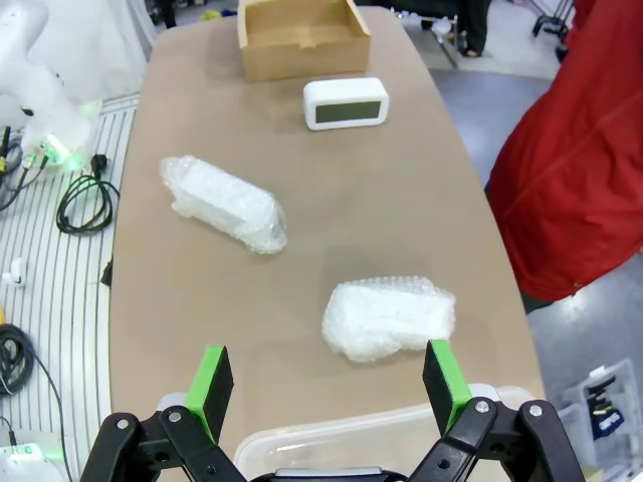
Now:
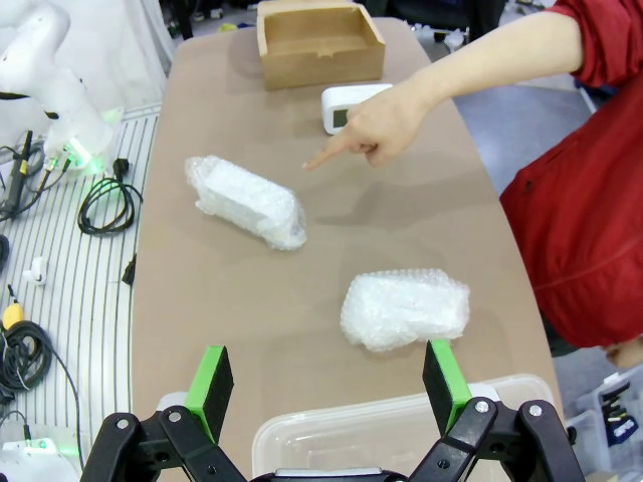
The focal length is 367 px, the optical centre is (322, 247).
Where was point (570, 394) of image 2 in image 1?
[556, 386]
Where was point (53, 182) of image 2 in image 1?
[31, 180]
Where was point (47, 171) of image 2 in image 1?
[25, 168]
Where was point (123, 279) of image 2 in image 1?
[101, 280]
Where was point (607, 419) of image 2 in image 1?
[592, 412]
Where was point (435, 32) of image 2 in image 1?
[422, 20]
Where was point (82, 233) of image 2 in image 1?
[61, 232]
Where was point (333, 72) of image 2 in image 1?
[316, 64]
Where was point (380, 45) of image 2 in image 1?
[365, 36]
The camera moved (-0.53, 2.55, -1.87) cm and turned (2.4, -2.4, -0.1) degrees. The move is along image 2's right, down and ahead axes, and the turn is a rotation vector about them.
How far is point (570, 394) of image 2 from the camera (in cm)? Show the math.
In image 1: (556, 386)
Lens distortion: too large to triangulate
Estimated depth ≈ 121.9 cm
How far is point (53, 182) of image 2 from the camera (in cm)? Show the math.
In image 1: (31, 180)
Lens distortion: too large to triangulate
Estimated depth ≈ 73.9 cm
